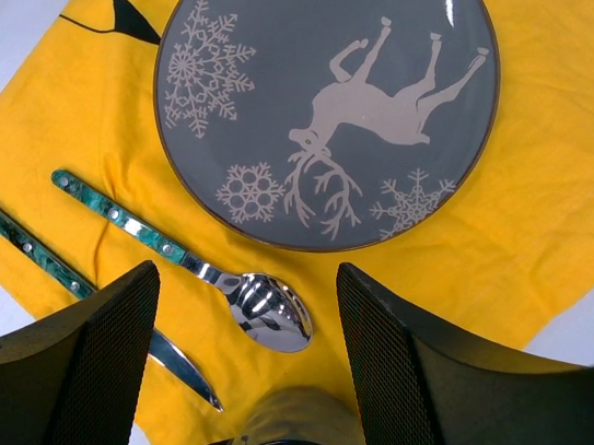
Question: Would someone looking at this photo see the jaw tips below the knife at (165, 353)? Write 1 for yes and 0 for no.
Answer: 0.

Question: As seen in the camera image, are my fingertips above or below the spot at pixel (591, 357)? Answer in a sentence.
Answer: The fingertips appear above the spot at pixel (591, 357) in the camera image.

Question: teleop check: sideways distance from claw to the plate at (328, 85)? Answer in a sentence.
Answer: Measured sideways from the fingers, the position of the plate at (328, 85) is 0.051 m right.

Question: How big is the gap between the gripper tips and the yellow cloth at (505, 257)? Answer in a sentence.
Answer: The yellow cloth at (505, 257) sits 0.190 m from the gripper's fingertips.

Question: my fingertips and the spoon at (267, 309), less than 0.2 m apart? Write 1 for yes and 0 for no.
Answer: 1

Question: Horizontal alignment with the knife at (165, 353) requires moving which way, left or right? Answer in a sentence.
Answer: Relative to the gripper, the knife at (165, 353) is on the left.

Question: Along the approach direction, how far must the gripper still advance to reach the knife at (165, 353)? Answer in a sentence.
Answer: The forward distance from the fingertips along the gripper's pointing direction to the knife at (165, 353) is 0.035 m.

